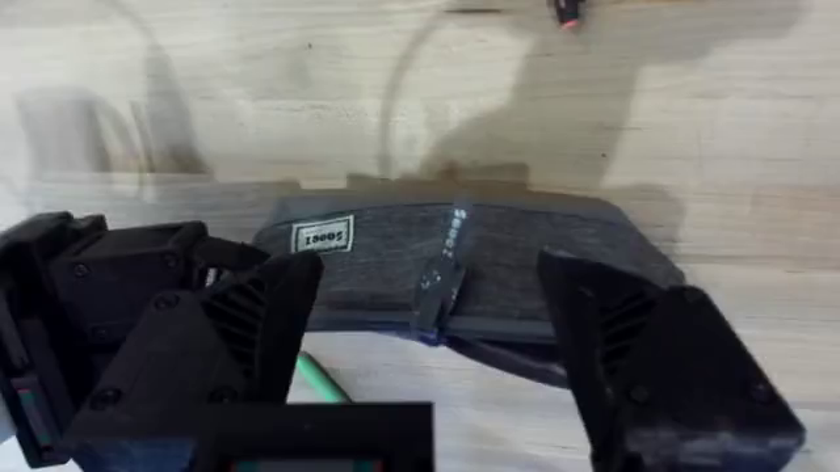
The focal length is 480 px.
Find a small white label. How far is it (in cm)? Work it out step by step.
Position in the image: (323, 236)
Edge pixels: (291, 236), (354, 232)
Span in pixels = √((354 - 291)² + (236 - 232)²) = 63 px
Physical span ≈ 3.5 cm
Distance = focal length × physical span / span in pixels = 480 × 3.5 / 63 = 26.7 cm
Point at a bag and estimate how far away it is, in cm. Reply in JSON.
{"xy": [526, 262], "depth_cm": 22.2}
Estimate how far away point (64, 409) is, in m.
0.202
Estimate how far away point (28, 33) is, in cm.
30.0
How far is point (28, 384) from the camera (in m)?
0.196
